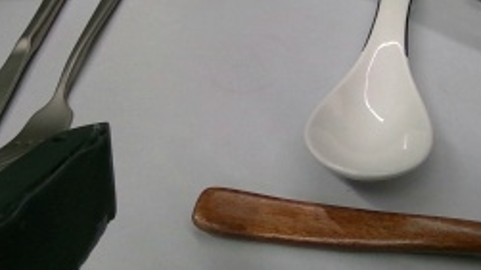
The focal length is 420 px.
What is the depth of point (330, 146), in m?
0.140
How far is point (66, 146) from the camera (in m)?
0.074
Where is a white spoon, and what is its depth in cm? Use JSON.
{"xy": [366, 135], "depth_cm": 14.5}
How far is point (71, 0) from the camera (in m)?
0.262
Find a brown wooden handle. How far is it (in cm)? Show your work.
Pixel: (234, 213)
Endpoints: (366, 247), (371, 211)
Span in the image = √((371 − 366)² + (247 − 211)²) = 36 px
Real span ≈ 1.1 cm
Depth = focal length × real span ÷ span in the image = 420 × 1.1 ÷ 36 = 12.8 cm
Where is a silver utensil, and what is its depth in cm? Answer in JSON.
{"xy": [50, 119], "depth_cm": 19.1}
